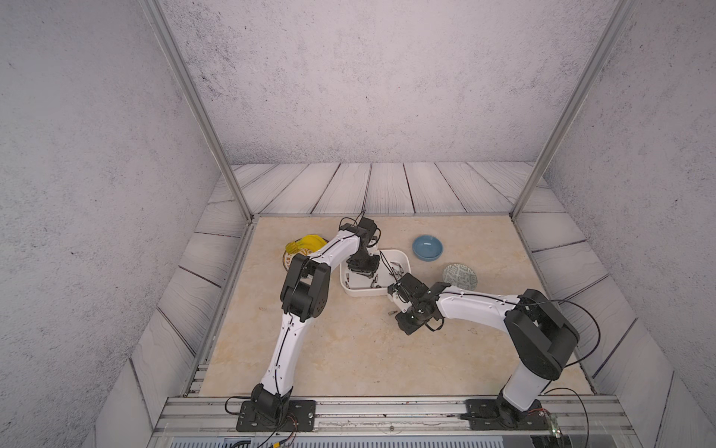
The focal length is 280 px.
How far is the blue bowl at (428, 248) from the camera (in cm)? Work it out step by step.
Real size ≈ 11.5 cm
Opposite edges: (413, 248), (443, 248)
Size in the image = 443 − 413 = 30 px
Depth = focal length × real size / size in the image = 280 × 11.5 / 30 = 107.3 cm
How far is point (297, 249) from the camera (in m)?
1.088
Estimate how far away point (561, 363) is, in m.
0.458
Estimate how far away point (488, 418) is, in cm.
73.8
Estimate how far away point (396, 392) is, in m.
0.788
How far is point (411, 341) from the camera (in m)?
0.877
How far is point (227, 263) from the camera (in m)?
1.106
